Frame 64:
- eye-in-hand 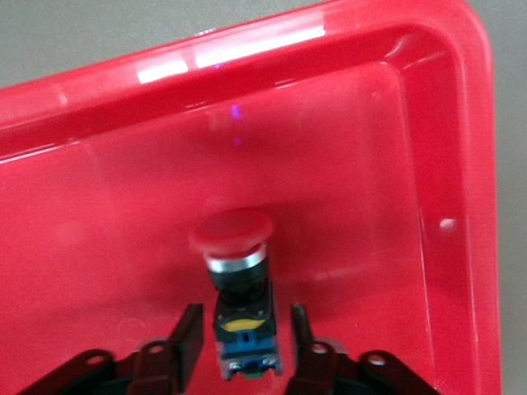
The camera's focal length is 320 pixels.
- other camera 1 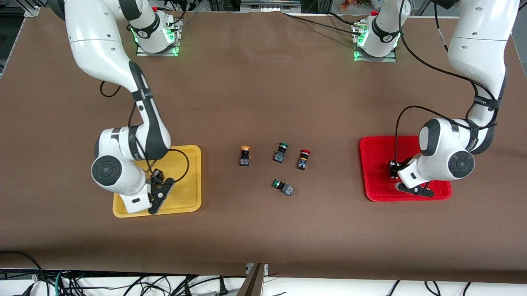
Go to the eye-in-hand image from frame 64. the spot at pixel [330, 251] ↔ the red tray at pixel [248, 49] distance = 111 millimeters.
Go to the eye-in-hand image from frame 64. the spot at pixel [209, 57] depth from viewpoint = 120 millimeters.
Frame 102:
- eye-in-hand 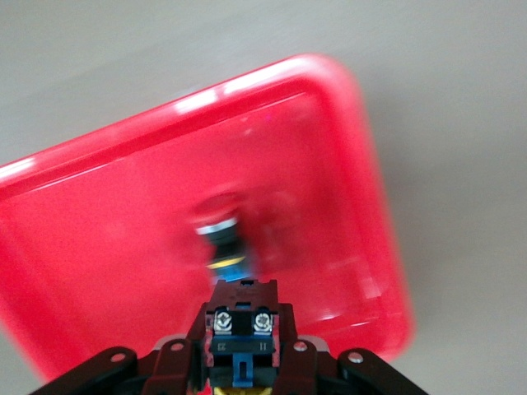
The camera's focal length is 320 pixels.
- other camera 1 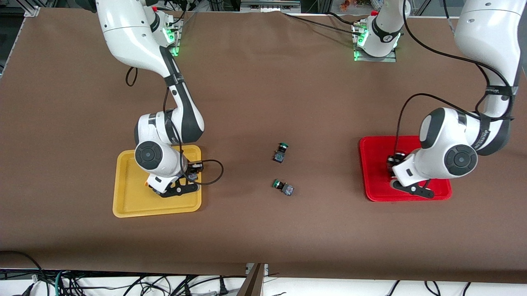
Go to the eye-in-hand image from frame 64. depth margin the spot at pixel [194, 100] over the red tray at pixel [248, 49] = 23 millimeters.
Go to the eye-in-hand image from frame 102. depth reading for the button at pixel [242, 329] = 120 millimeters.
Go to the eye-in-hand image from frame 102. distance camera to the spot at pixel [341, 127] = 218 millimeters.
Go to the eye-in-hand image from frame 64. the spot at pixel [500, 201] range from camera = 176 millimeters.
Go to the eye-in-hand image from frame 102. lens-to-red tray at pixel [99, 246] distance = 277 millimeters.
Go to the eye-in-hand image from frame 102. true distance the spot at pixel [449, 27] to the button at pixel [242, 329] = 238 millimeters.
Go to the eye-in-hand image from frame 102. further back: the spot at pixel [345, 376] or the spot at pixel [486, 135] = The spot at pixel [486, 135].
